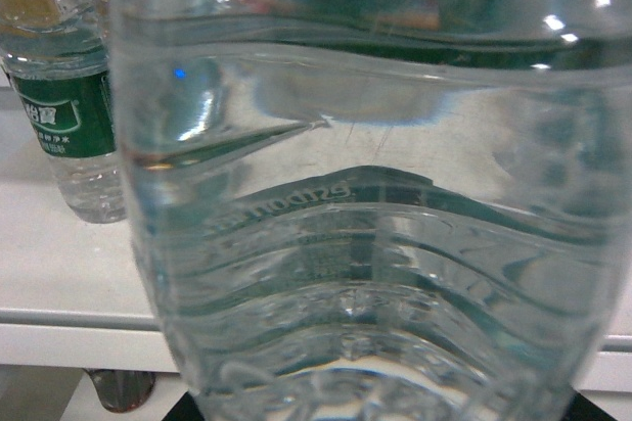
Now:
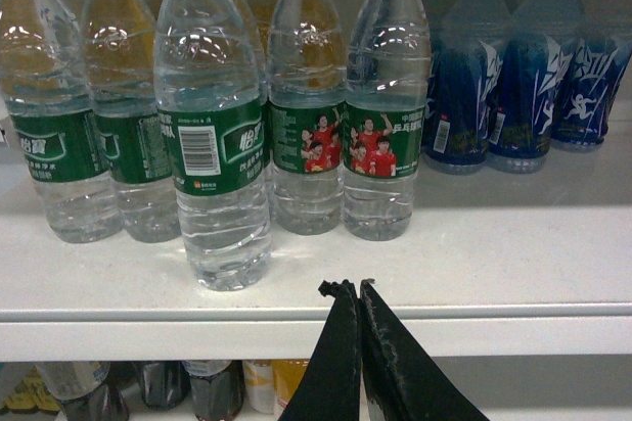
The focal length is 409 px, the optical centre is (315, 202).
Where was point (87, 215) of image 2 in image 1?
[107, 193]
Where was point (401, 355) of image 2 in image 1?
on the gripper
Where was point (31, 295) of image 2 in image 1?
[48, 290]
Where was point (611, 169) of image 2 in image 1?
out of view
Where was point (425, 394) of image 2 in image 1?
on the gripper
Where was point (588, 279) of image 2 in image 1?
out of view
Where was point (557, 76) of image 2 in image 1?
out of view
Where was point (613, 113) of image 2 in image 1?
out of view
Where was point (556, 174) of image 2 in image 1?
out of view
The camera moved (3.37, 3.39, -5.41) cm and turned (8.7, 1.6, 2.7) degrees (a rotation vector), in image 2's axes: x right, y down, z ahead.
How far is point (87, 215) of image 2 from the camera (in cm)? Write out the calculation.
Match in image 1: (107, 193)
Lens distortion: small
With the camera's turn undone = (107, 193) rotated by (-8.7, -1.6, -2.7) degrees = (91, 266)
Parallax in y = 266 − 215 = 51 px
Pixels from centre = 266 − 202 = 64 px
Depth = (focal length × move down − pixels from centre × move ahead) / parallax = (409 × 3.39 − 64 × (-5.41)) / 51 = (1386.51 − (-346.24)) / 51 = 1732.75 / 51 = 34.0 cm
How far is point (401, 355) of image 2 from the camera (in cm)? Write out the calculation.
Match in image 1: it moves with the camera, so can't triangulate
Depth by eye ≈ 7.2 cm
